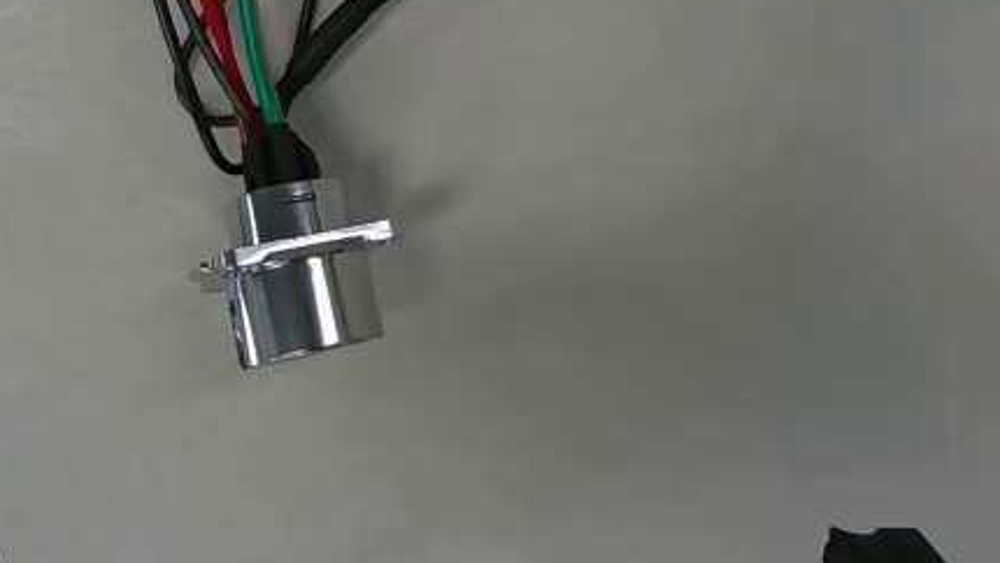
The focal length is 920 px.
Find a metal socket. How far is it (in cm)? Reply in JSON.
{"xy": [298, 287], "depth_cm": 15.4}
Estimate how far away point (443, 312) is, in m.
0.182
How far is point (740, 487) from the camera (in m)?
0.191
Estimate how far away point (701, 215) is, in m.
0.179
